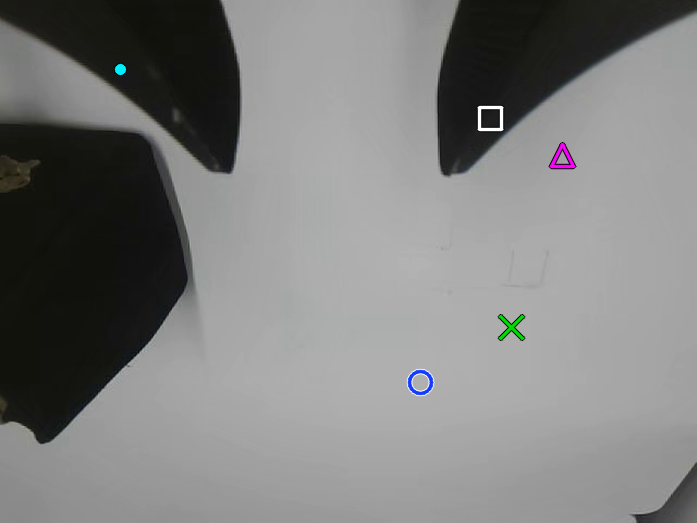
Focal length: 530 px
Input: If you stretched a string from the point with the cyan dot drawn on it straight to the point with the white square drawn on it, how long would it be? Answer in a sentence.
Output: The vector from the point with the cyan dot drawn on it to the point with the white square drawn on it has a length of 0.058 meters.
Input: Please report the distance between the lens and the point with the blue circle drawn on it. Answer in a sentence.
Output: The depth of the point with the blue circle drawn on it is 0.419 meters.
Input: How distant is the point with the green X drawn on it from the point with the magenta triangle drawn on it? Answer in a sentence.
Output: The point with the green X drawn on it lies at a distance from the point with the magenta triangle drawn on it of about 0.128 meters.
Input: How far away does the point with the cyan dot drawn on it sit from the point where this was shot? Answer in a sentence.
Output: The z-distance from the camera to the point with the cyan dot drawn on it is 0.079 meters.
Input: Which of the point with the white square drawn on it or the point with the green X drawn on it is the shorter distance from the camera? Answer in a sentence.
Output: Between the point with the white square drawn on it and the point with the green X drawn on it, the one that comes first in depth is the point with the white square drawn on it.
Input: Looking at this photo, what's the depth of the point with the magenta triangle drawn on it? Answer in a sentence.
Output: In this image, the depth of the point with the magenta triangle drawn on it is roughly 0.288 meters.
